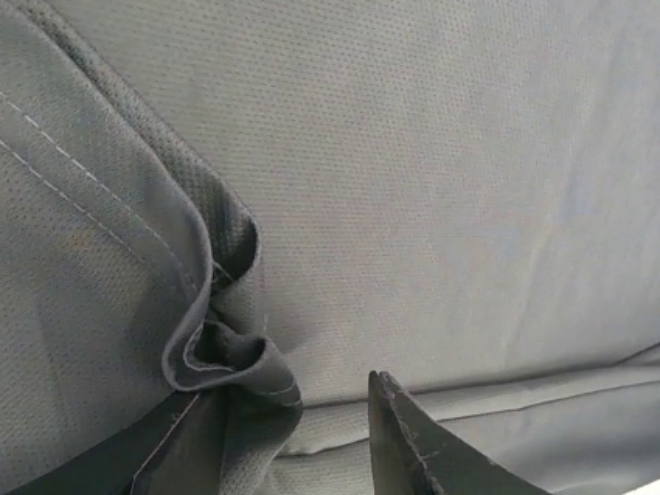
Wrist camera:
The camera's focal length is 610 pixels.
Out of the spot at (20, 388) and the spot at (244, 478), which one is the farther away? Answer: The spot at (244, 478).
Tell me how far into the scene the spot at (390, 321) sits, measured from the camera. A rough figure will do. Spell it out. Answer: One hundred eighty millimetres.
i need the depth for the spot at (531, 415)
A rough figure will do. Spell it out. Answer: Two hundred forty-seven millimetres.
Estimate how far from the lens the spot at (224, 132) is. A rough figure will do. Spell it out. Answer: One hundred thirty millimetres.
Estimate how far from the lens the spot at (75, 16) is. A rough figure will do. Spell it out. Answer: One hundred seven millimetres.
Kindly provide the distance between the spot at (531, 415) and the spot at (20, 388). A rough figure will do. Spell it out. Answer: One hundred ninety-seven millimetres.
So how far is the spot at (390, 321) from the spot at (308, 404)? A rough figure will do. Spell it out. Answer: Thirty-four millimetres.
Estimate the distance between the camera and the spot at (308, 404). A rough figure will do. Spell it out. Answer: One hundred seventy-five millimetres.
